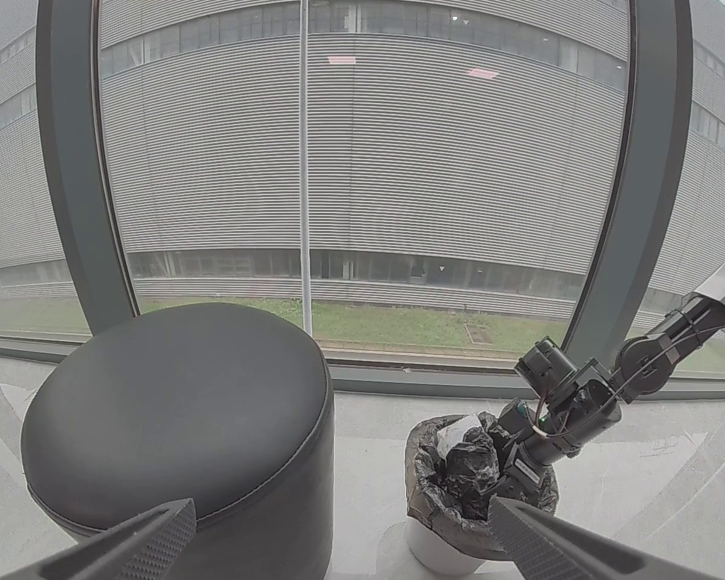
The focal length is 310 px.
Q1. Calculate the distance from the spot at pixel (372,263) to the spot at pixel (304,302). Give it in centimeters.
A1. 21.7 cm

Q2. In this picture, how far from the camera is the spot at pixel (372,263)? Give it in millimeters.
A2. 830 mm

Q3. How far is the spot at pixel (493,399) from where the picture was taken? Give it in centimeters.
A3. 88.9 cm

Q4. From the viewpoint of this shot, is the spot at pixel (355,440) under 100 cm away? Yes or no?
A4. Yes

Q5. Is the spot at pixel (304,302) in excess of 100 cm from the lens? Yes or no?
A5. No

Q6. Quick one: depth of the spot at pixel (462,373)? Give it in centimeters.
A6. 93.6 cm

